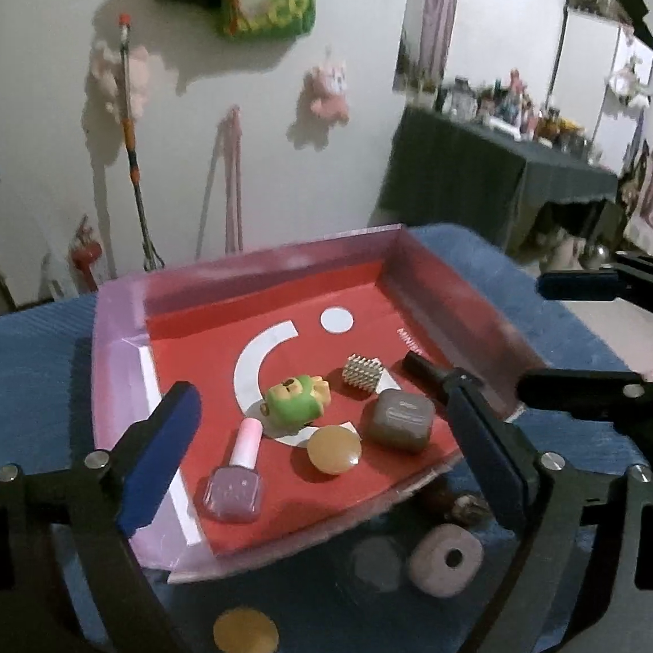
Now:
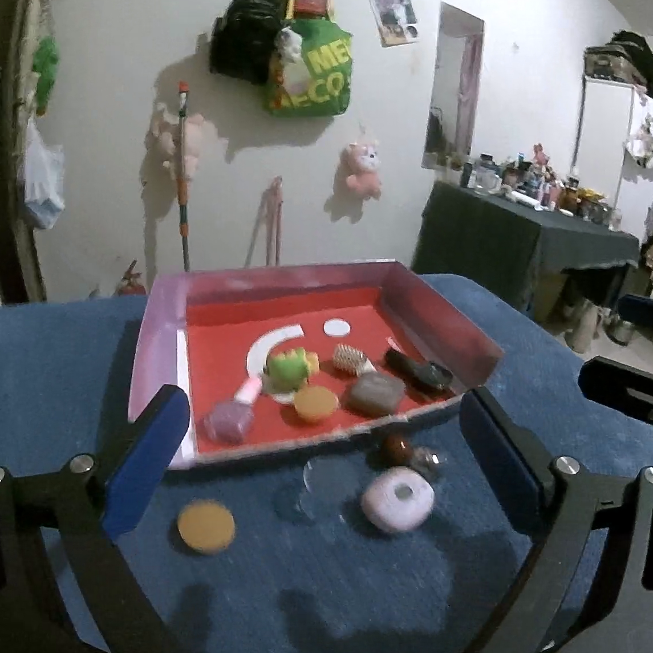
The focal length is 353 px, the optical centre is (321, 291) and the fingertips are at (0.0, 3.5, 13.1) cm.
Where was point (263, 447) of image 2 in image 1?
[290, 549]
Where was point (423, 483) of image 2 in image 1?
[472, 542]
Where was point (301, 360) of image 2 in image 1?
[309, 395]
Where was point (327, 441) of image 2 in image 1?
[365, 520]
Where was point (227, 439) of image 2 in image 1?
[237, 520]
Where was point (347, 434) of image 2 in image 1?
[387, 506]
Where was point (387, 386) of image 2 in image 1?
[416, 413]
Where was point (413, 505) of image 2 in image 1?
[465, 571]
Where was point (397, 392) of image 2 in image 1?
[427, 416]
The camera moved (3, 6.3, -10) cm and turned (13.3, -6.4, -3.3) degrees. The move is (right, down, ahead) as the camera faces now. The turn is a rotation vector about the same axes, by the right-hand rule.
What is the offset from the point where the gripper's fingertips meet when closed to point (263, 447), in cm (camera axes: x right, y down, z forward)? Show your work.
Match in image 1: (290, 549)
Lens distortion: too large to triangulate
Estimated depth: about 21.6 cm
Right of the camera: about -3.9 cm
Down from the camera: about 10.4 cm
Offset = (right, down, depth) - fingertips = (-3.9, 10.4, 21.6) - (0.0, 3.5, 13.1) = (-3.9, 6.9, 8.5) cm
Between the fingers? no
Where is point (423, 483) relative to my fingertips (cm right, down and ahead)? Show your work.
Match in image 1: (472, 542)
Lens distortion: too large to triangulate
Estimated depth: about 21.6 cm
Right of the camera: about 7.2 cm
Down from the camera: about 13.7 cm
Offset = (right, down, depth) - fingertips = (7.2, 13.7, 21.6) - (0.0, 3.5, 13.1) = (7.2, 10.2, 8.5) cm
Between the fingers? no
